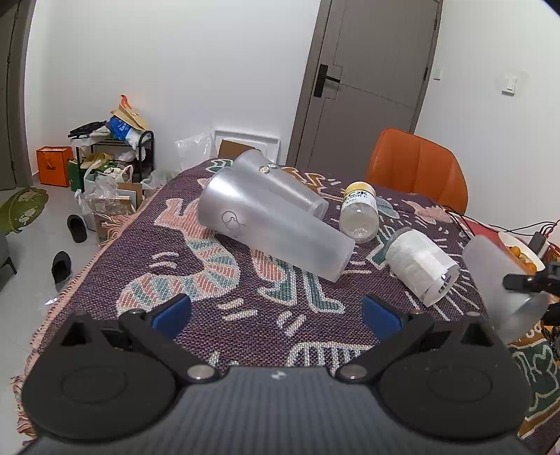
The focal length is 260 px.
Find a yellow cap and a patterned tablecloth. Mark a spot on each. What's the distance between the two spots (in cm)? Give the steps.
Yellow cap: pixel (360, 187), depth ≈ 42.3 cm
Patterned tablecloth: pixel (210, 280), depth ≈ 26.5 cm
Offset in the image plane ≈ 24.7 cm
Depth offset = 42.3 − 26.5 = 15.8 cm
Total distance = √(offset in the image plane² + depth offset²) = √(24.7² + 15.8²) = 29.3 cm
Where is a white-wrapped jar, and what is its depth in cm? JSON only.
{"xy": [422, 264], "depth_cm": 28.0}
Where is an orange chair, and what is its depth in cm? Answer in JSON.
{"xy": [417, 171], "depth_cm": 86.6}
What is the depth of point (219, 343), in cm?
20.5
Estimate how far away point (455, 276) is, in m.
0.282
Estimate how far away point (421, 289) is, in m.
0.282
